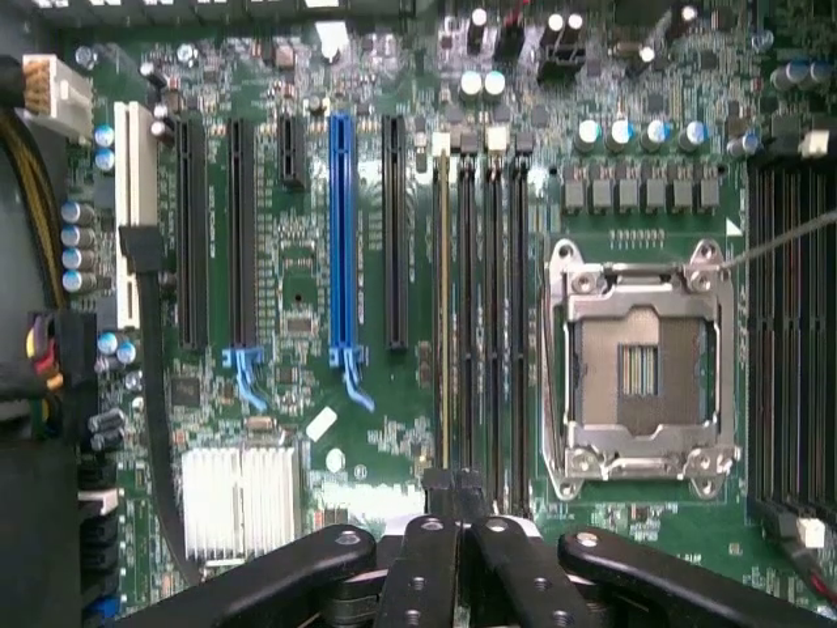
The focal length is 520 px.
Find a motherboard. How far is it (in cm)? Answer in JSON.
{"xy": [451, 225], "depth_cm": 20.3}
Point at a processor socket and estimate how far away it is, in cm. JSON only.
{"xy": [641, 347], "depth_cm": 20.1}
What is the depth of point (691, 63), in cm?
20.1
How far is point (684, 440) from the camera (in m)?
0.20
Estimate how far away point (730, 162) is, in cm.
20.2
